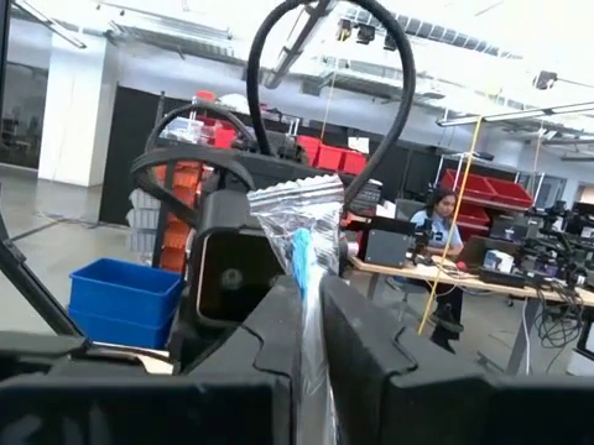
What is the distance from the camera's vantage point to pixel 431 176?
16.728 feet

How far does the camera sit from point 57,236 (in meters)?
3.64

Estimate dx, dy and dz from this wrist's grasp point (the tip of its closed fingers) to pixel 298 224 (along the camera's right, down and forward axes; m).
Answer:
(-0.002, -0.018, 0.010)

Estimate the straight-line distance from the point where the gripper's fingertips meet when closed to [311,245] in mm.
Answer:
14

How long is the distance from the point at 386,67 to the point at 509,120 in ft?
5.67

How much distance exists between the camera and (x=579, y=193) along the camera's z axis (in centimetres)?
522.5

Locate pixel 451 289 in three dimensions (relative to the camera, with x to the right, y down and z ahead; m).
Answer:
(1.136, 0.501, 3.047)

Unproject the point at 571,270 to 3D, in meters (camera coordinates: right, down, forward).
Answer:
(1.761, 0.308, 2.692)

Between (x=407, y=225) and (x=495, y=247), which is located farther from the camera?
(x=495, y=247)

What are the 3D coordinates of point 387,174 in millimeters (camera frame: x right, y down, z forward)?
(1113, -588, 5042)

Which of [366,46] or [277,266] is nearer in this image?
[277,266]

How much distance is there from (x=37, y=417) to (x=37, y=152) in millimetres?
5748

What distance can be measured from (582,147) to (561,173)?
17.99 inches

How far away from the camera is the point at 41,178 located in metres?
4.78

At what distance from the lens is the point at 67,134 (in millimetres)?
4744

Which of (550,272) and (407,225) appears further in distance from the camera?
(550,272)

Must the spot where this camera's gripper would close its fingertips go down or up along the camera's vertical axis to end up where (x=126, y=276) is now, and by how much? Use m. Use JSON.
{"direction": "down", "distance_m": 0.303}

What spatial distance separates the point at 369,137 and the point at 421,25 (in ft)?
4.84

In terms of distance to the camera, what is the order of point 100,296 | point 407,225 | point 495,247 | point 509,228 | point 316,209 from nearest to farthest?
point 316,209 → point 100,296 → point 407,225 → point 495,247 → point 509,228

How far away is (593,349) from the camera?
3.13 meters

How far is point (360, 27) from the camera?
14.338 feet

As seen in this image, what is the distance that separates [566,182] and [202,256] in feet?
20.10

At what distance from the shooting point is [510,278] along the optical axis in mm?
2510

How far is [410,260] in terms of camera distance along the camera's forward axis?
2.42m

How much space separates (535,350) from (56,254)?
3700 millimetres

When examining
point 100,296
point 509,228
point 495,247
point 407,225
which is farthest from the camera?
point 509,228

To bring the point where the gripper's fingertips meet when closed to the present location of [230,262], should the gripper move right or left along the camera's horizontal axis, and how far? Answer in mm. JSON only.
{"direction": "left", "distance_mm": 28}
